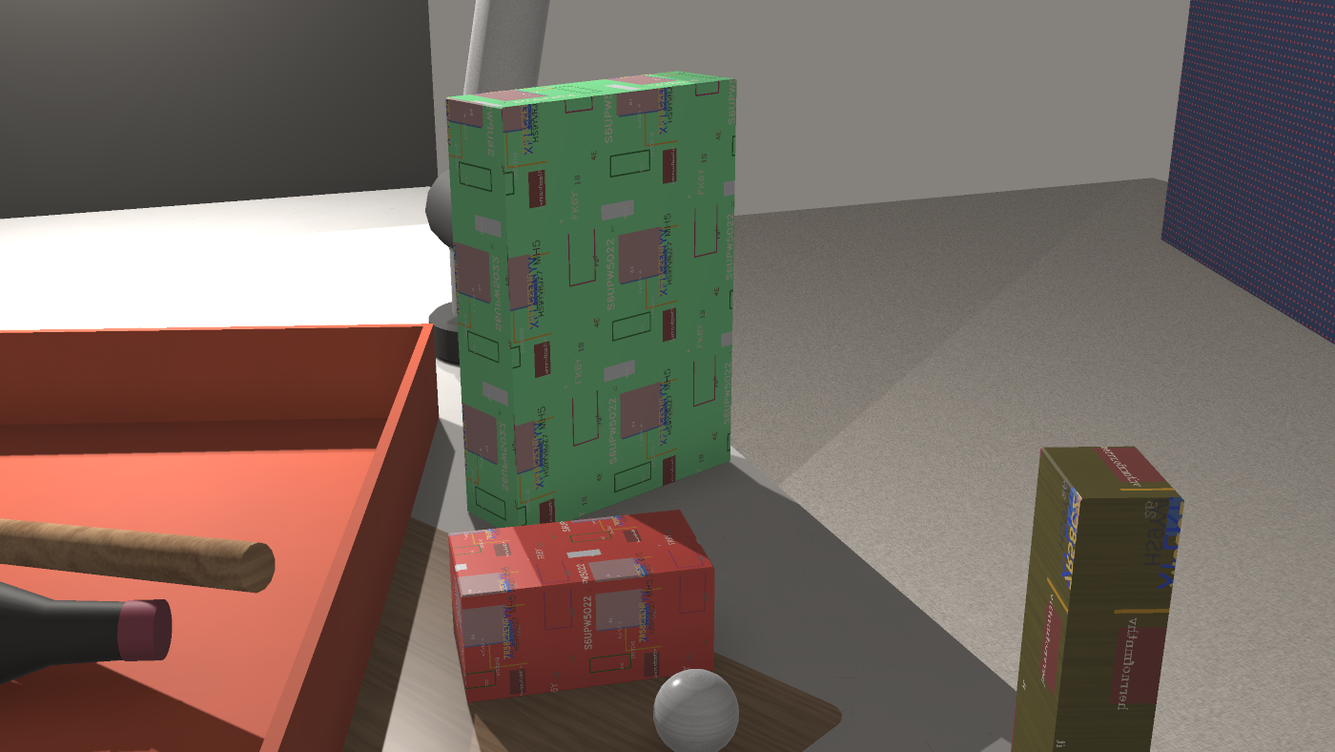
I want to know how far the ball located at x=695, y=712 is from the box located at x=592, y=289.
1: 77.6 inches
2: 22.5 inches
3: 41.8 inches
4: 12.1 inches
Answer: 4
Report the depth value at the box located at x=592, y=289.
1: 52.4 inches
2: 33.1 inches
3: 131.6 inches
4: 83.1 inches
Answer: 2
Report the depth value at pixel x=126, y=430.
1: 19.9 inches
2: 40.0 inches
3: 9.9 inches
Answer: 2
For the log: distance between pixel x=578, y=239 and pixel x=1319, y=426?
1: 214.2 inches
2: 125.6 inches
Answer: 2
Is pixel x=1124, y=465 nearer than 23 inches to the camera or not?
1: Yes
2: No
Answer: 1
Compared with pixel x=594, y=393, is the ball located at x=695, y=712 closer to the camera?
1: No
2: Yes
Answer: 2
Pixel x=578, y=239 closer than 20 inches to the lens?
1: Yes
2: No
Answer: 2
